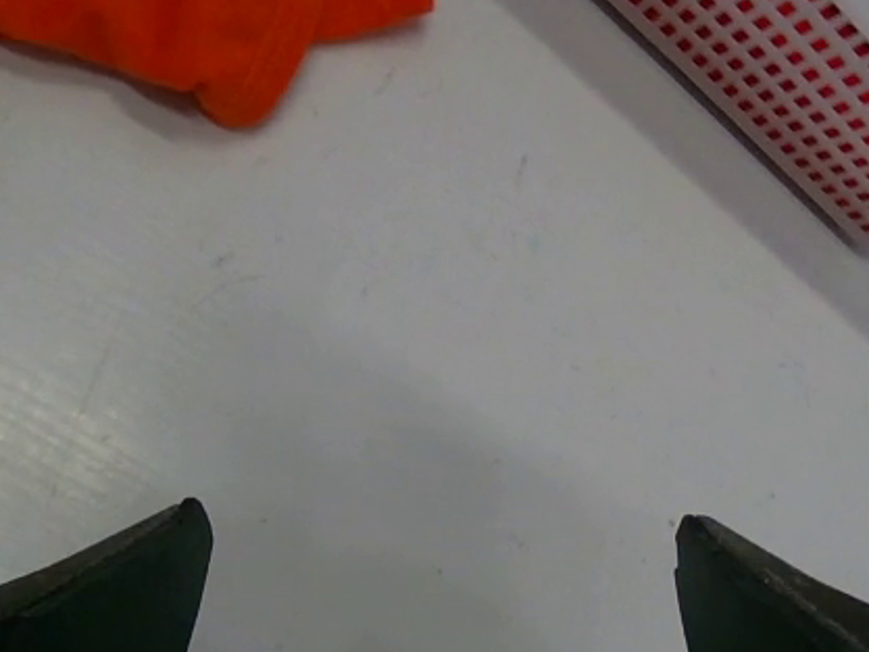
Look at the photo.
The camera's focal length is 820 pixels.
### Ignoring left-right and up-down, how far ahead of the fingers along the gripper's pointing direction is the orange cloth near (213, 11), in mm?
181 millimeters.

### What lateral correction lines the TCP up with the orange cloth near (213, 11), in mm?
78 millimeters left.

